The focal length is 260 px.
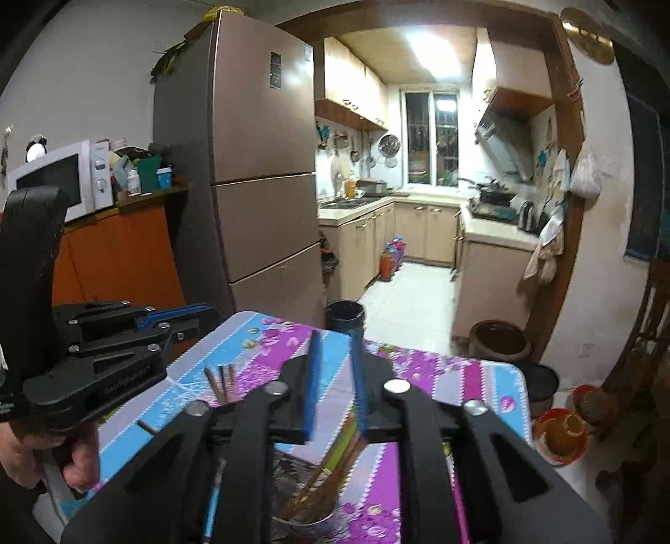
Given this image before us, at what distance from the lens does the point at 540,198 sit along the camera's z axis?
3.969 ft

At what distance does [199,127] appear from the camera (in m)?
0.672

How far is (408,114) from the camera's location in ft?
9.030

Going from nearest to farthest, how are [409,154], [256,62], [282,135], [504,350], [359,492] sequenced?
1. [359,492]
2. [256,62]
3. [282,135]
4. [504,350]
5. [409,154]

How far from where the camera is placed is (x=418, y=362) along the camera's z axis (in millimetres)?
508

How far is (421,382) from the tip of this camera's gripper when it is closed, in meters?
0.401

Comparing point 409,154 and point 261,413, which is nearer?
point 261,413

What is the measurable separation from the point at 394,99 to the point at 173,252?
3103 millimetres

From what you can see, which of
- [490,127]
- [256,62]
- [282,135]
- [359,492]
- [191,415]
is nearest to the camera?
[191,415]

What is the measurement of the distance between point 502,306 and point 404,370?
4.008ft

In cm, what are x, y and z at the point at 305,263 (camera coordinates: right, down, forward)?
(-14.2, -6.3, 119.3)

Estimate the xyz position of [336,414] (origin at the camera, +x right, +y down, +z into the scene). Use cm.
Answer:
(0.1, 23.9, 40.1)

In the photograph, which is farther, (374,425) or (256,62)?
(256,62)

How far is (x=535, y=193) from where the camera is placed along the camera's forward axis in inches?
51.31

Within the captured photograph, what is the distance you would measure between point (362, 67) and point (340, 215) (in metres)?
1.624

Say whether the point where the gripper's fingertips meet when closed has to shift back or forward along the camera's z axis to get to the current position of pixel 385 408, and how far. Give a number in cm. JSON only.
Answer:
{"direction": "back", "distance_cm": 5.8}

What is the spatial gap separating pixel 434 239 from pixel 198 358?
273.0 cm

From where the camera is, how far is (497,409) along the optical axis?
361 mm

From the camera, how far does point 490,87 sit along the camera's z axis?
100.4 cm

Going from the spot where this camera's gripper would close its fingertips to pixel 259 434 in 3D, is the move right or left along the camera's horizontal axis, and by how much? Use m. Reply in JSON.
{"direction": "left", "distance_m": 0.021}

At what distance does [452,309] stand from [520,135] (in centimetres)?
155.8

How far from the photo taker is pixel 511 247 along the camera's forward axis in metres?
1.186

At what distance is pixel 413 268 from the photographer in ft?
9.470

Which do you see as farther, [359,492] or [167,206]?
[167,206]

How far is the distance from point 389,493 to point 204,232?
3.005 feet

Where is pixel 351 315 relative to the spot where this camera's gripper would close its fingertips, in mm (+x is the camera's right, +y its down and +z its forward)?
(99, 213, 1526)

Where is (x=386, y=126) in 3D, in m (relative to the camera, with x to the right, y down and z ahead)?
(0.617, -1.851, 2.727)
